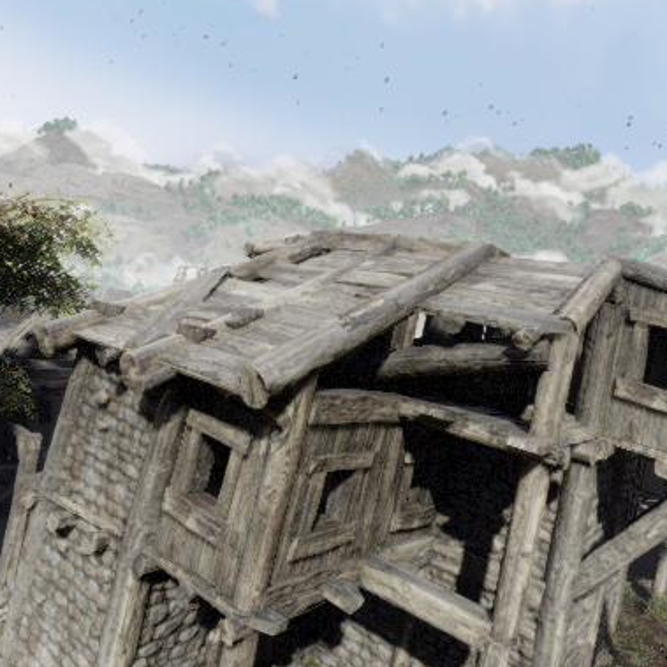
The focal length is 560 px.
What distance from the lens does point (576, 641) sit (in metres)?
10.3

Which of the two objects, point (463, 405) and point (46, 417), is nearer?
point (463, 405)

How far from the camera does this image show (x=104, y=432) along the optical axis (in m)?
9.65

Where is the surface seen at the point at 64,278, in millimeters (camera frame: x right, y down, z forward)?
(-6365, -1265, 14192)

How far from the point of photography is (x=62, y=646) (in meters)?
9.28

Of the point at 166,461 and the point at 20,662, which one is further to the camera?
the point at 20,662

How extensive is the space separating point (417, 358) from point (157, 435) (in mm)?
4078

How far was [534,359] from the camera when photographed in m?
7.67

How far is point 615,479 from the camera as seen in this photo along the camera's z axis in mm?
11122

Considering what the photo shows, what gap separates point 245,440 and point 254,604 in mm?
2092

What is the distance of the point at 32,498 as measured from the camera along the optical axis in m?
10.1

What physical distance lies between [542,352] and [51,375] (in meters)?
21.7

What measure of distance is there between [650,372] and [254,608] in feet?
34.3

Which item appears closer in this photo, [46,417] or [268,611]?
[268,611]

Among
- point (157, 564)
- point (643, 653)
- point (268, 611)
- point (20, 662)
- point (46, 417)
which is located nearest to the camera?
point (268, 611)

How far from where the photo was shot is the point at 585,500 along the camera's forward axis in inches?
361

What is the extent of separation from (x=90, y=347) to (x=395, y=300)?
17.8ft

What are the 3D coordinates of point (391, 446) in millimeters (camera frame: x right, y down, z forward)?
(982, 1859, 9090)

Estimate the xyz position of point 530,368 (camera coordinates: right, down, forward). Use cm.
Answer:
(282, 52, 775)

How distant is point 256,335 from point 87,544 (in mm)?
4430

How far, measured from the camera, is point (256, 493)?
24.6 ft

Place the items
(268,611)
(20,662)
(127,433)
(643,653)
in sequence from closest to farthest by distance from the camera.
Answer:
(268,611)
(127,433)
(20,662)
(643,653)

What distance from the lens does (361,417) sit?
827cm
